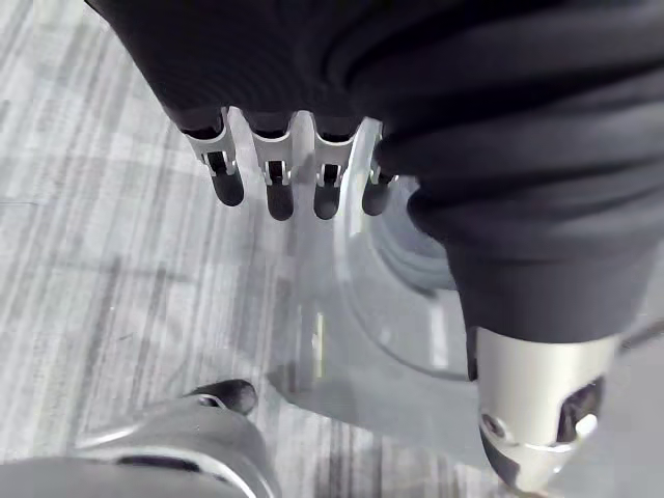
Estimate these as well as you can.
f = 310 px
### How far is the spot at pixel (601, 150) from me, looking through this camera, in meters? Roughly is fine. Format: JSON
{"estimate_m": 0.05}

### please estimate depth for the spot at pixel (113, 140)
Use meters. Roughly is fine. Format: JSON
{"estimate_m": 0.60}

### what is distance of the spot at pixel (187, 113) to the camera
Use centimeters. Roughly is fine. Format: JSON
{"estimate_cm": 9}

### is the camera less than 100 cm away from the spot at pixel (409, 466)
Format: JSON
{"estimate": true}

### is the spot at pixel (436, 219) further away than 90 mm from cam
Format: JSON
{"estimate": false}

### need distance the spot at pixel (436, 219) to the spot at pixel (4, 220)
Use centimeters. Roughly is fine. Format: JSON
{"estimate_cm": 71}

